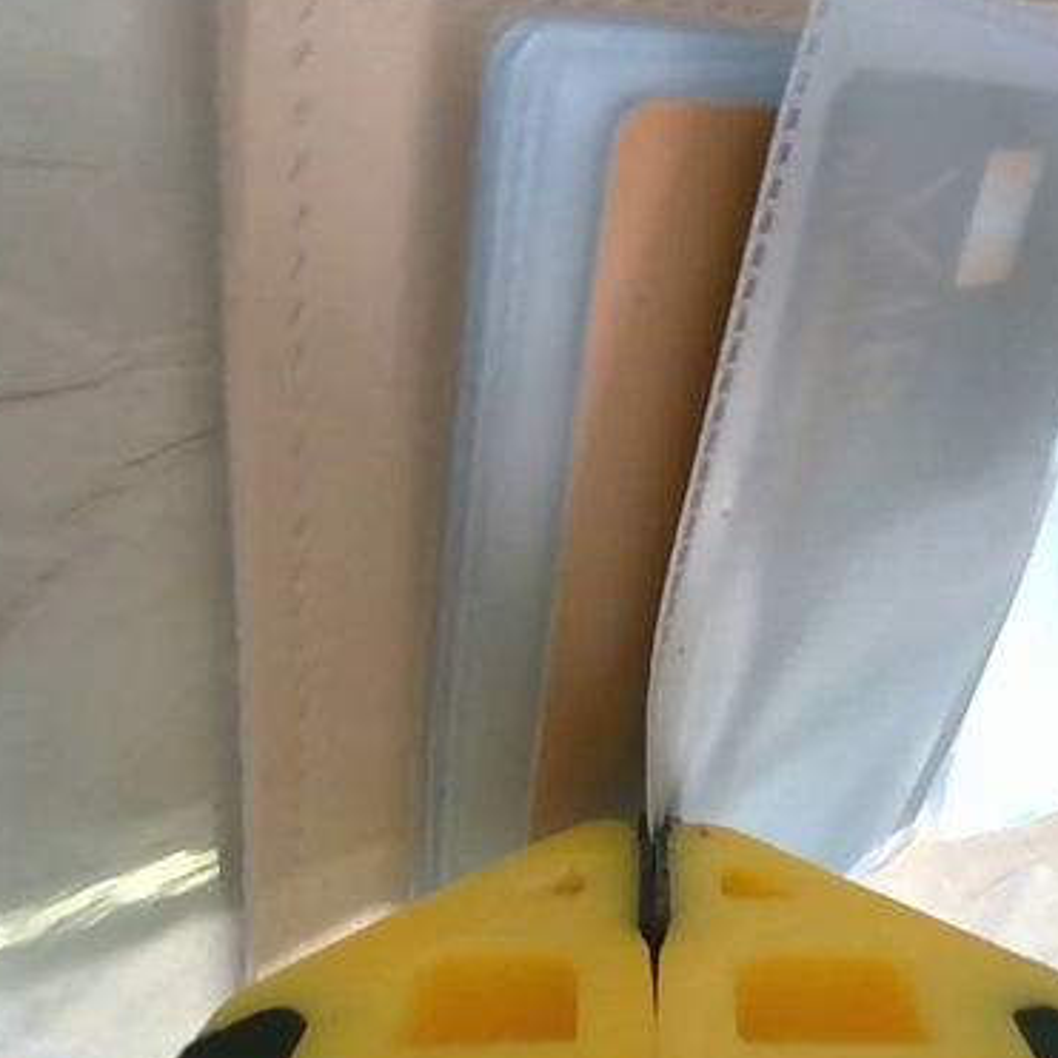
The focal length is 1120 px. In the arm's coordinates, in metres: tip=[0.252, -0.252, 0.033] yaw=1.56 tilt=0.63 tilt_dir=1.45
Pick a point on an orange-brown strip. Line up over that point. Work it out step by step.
Orange-brown strip: at (640, 434)
Spot straight below the gripper: (602, 828)
Gap right in the image ≈ 0.004 m
Gap up in the image ≈ 0.039 m
Image right, in the arm's axes = (cos(yaw), sin(yaw)) = (cos(1.56), sin(1.56)) = (0.011, 1.000)
Image up, in the arm's axes = (-sin(yaw), cos(yaw)) = (-1.000, 0.011)
Move = gap right × image right + gap up × image up = 0.004 × (0.011, 1.000) + 0.039 × (-1.000, 0.011) = (-0.039, 0.004) m
Goal = tip + move = (0.252, -0.252) + (-0.039, 0.004) = (0.213, -0.248) m
Distance to move = √((-0.039)² + 0.004²) = 0.039 m
Lined up already (within 0.02 m)? 0.039 ≥ 0.02, so no
